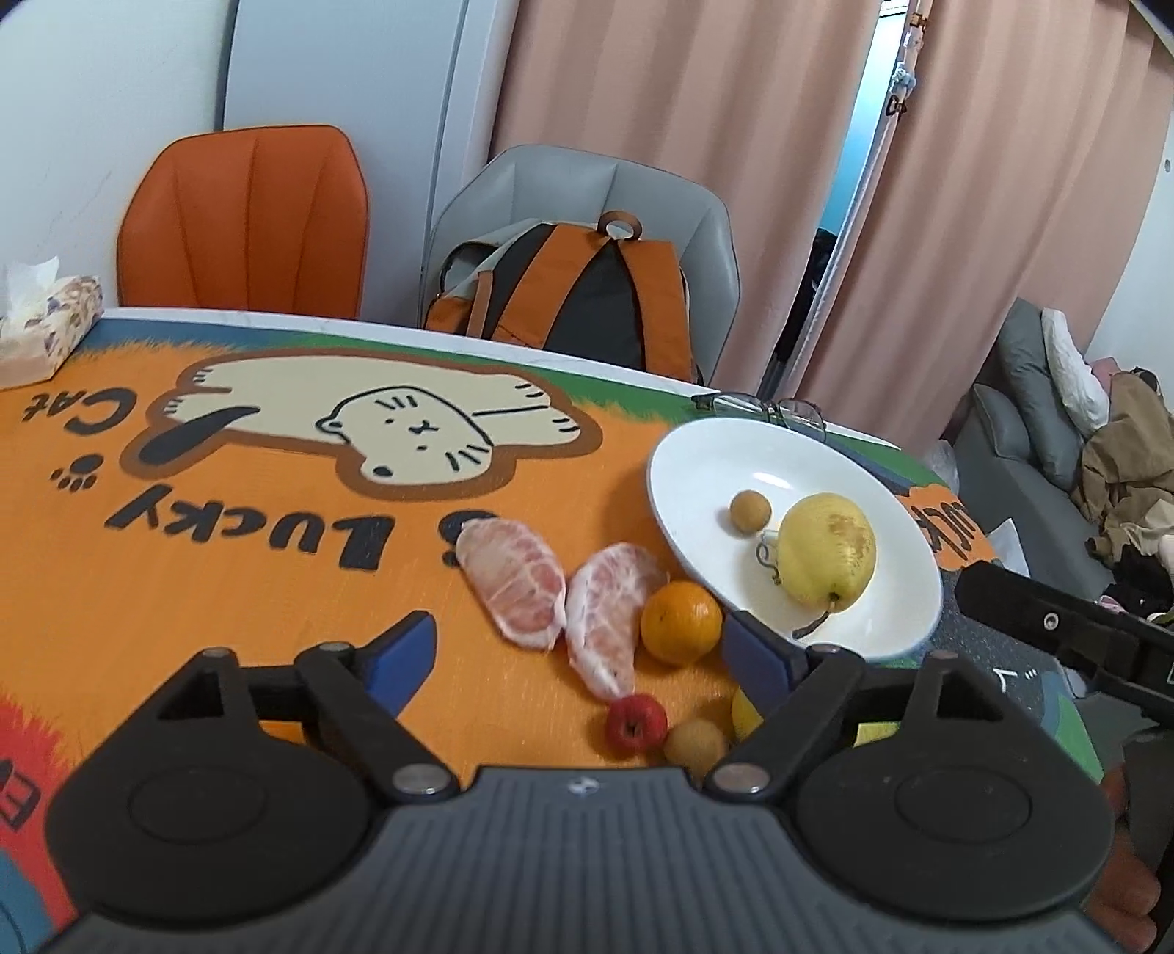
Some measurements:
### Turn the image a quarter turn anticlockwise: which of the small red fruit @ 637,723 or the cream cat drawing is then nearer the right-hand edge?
The small red fruit.

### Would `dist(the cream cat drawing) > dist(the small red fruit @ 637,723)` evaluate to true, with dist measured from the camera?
Yes.

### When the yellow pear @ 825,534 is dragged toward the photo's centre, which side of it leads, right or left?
Left.

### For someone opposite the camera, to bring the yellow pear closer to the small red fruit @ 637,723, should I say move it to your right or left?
Right.

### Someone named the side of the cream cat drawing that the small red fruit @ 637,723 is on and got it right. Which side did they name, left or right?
Right.

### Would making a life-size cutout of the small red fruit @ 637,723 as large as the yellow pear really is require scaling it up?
Yes.

